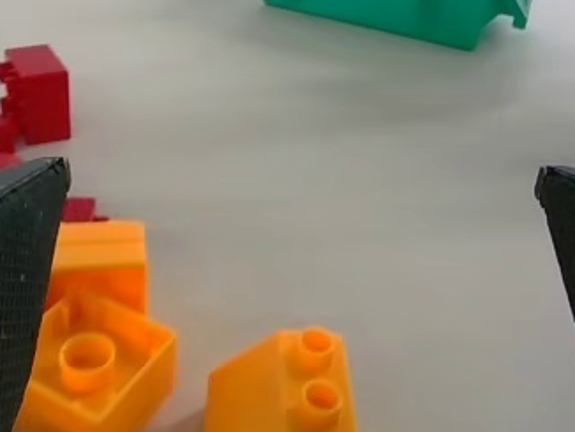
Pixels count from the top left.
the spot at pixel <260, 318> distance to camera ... 22.5 cm
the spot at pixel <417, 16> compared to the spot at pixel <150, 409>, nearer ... the spot at pixel <150, 409>
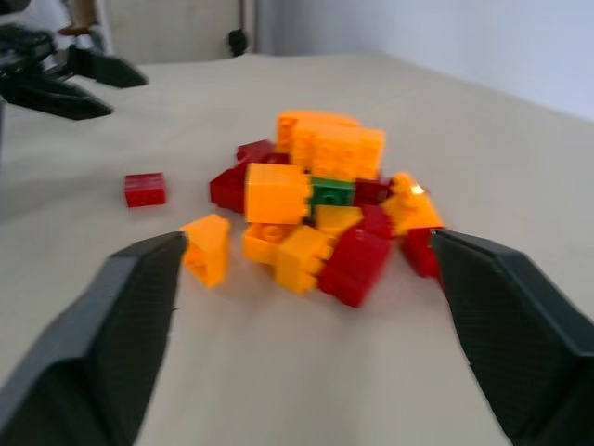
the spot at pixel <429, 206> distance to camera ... 26.3 cm
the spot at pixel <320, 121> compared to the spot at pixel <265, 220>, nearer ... the spot at pixel <265, 220>
